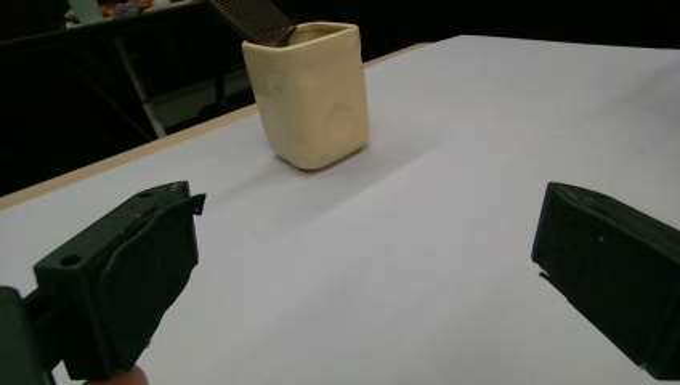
Find the depth of point (234,209). Roughly is fine. Answer in a sentence. Answer: From the viewpoint of this photo, point (234,209) is 29 cm away.
distance from point (24,191) to point (53,122)? Roughly is fine. Answer in a sentence. Answer: The actual distance between point (24,191) and point (53,122) is close to 131 cm.
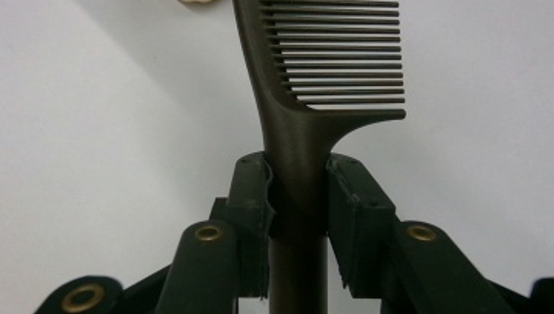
Find the depth of point (237,100). Roughly is fine. Answer in a sentence. Answer: From the viewpoint of this photo, point (237,100) is 19 cm away.
distance from point (522,3) to point (83,271)? Roughly is fine. Answer in a sentence. Answer: The actual distance between point (522,3) and point (83,271) is close to 31 cm.
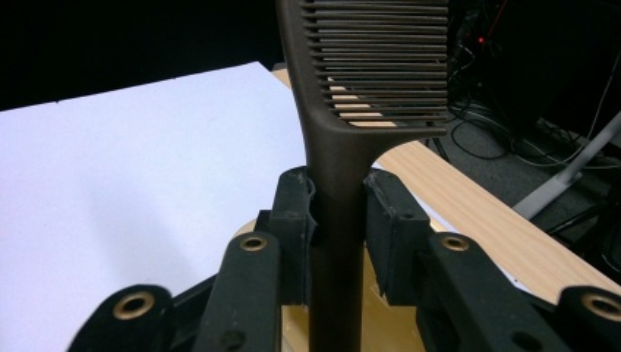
Find the depth of point (34,213). Roughly is fine. Answer in a sentence. Answer: From the viewpoint of this photo, point (34,213) is 24 cm away.
distance from point (429,307) to point (34,213)? Roughly is fine. Answer in a sentence. Answer: The actual distance between point (429,307) and point (34,213) is close to 29 cm.
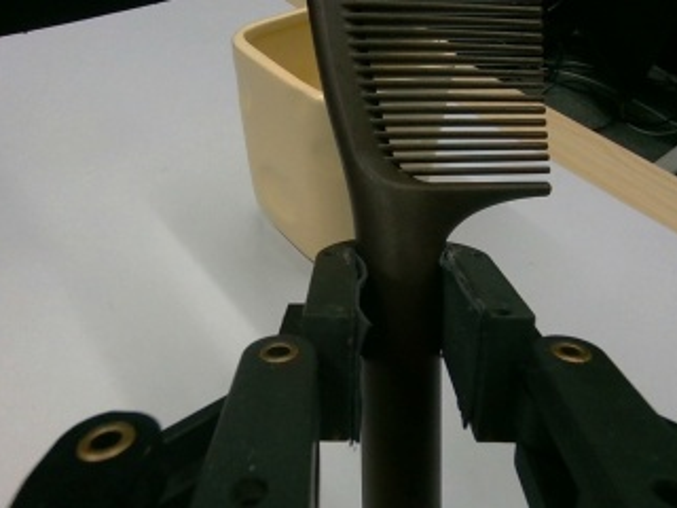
Find the depth of point (125,70). Roughly is fine. Answer in a sentence. Answer: From the viewpoint of this photo, point (125,70) is 40 cm away.
distance from point (265,138) to point (282,240)? Roughly is fine. Answer in a sentence. Answer: The actual distance between point (265,138) and point (282,240) is close to 7 cm.
